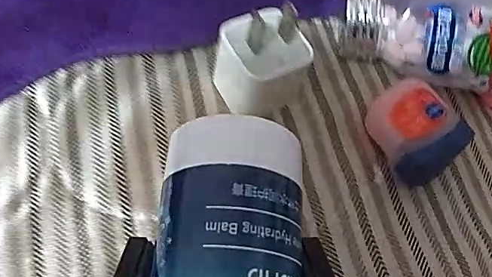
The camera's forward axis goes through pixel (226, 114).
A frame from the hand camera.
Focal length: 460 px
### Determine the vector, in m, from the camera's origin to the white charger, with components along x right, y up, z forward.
0.014, 0.025, 0.152

